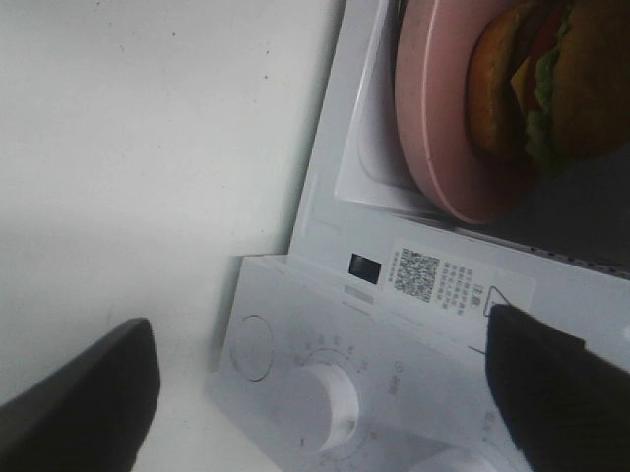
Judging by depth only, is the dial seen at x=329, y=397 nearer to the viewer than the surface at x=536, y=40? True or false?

True.

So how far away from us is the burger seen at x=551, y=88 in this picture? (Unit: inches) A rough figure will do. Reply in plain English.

Looking through the camera, the burger seen at x=551, y=88 is about 11 in away.

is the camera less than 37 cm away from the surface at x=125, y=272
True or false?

True.

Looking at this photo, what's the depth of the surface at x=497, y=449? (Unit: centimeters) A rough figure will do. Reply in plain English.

The surface at x=497, y=449 lies at roughly 10 cm from the camera.

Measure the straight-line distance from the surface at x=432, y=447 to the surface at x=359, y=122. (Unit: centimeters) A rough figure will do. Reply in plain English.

Straight-line distance, the surface at x=432, y=447 to the surface at x=359, y=122: 17 cm.

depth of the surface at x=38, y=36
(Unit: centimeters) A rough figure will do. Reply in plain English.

From the lens, the surface at x=38, y=36 is about 21 cm away.

